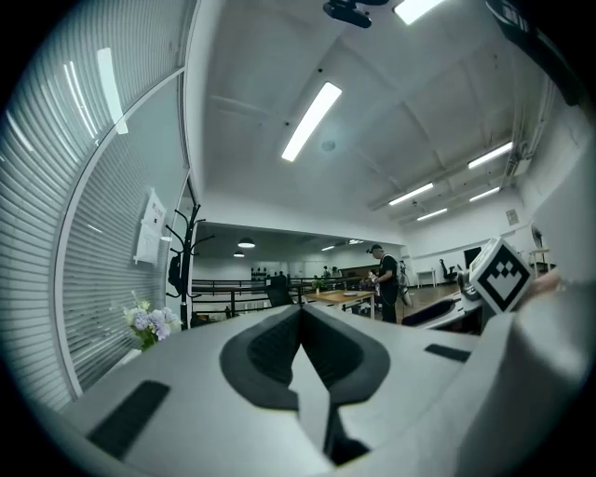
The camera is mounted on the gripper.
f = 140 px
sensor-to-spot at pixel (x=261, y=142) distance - 2.4 m
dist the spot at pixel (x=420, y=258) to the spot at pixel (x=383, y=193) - 3.8 m
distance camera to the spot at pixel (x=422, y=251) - 5.1 m
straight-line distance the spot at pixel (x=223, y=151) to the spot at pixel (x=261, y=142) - 0.8 m
